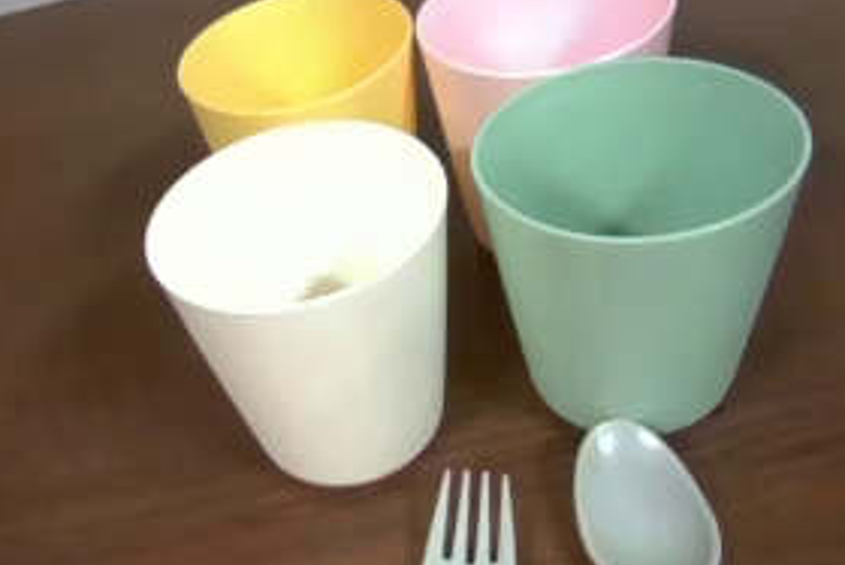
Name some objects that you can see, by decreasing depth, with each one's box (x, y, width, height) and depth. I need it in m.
white cup: [145, 121, 302, 365], 0.298 m
green cup: [471, 57, 341, 375], 0.288 m

